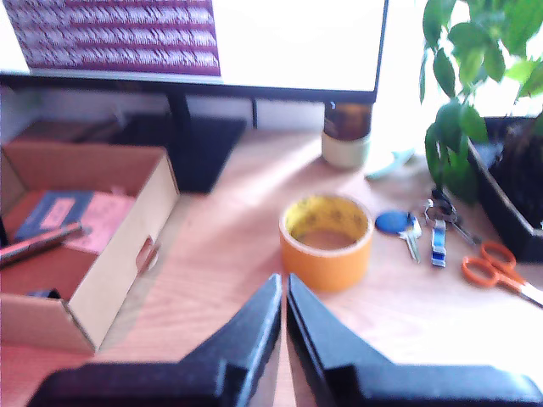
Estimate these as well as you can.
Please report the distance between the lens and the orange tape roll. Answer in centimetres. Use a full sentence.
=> The image puts the orange tape roll at a depth of 33.9 centimeters.
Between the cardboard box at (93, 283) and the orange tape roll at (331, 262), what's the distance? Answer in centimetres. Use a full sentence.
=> The distance from the cardboard box at (93, 283) to the orange tape roll at (331, 262) is 19.8 centimeters.
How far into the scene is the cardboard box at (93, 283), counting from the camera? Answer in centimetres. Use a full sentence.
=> Seen from the camera, the cardboard box at (93, 283) lies at a depth of 31.3 centimeters.
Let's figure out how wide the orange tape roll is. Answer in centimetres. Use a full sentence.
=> Width-wise, the orange tape roll comes in at 8.1 centimeters.
